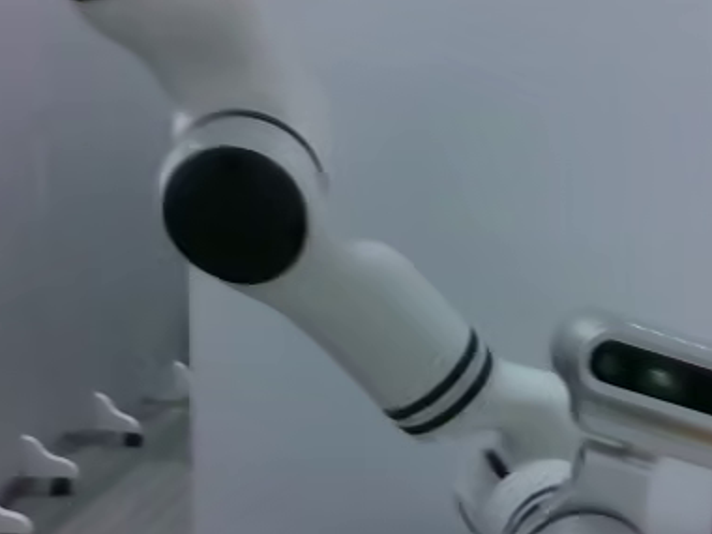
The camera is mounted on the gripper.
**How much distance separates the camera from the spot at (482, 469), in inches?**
19.9 inches

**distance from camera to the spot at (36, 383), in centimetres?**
287.1 centimetres

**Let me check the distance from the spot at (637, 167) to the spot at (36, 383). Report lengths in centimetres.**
238.9 centimetres

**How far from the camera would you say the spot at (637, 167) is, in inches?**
28.1 inches

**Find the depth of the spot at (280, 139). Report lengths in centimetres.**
45.2 centimetres

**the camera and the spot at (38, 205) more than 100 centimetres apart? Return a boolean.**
true

